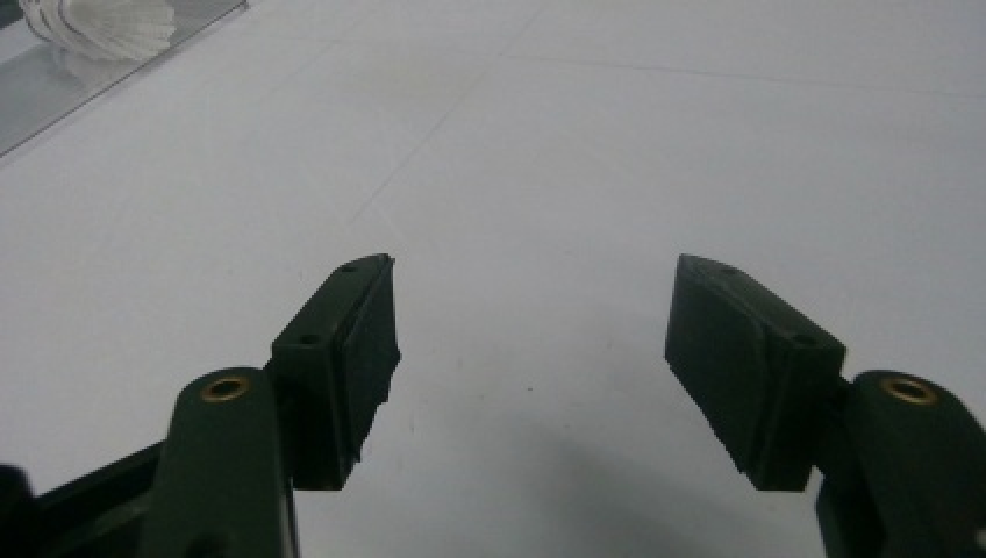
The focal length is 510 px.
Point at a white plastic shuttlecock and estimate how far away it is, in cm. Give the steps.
Location: (110, 29)
Endpoints: (33, 30), (173, 30)
Span in the image = 173 - 33 = 140 px
Physical span: about 9.5 cm
Distance from the camera = focal length * physical span / span in the image = 510 * 9.5 / 140 = 34.6 cm
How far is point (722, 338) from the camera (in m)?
0.082
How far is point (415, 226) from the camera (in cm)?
19.7
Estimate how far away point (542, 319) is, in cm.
15.8
